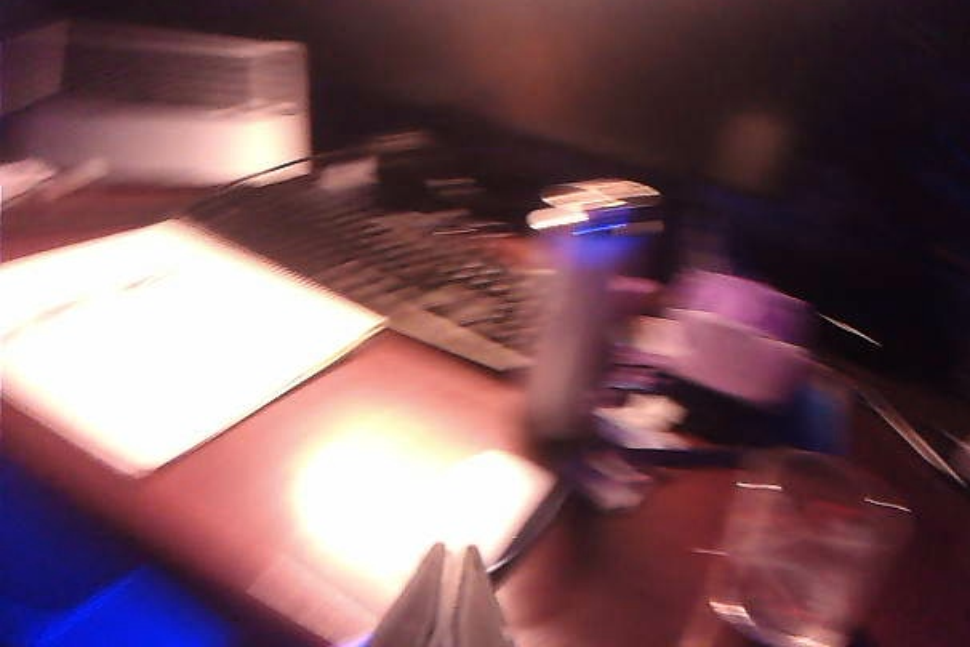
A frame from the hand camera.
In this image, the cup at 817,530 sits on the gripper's right.
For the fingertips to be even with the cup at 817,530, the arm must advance 22.5cm.
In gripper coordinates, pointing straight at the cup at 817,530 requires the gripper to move down.
